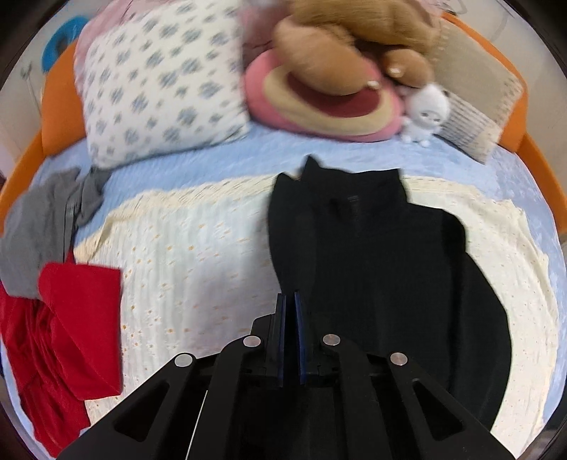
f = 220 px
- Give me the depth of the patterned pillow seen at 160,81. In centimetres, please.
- 26.4 cm
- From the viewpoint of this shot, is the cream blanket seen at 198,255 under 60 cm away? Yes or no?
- yes
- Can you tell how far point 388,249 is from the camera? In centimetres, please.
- 27.7 cm
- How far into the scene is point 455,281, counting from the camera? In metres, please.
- 0.245 m
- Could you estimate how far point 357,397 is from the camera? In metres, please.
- 0.049 m
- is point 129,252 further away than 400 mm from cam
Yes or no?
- no
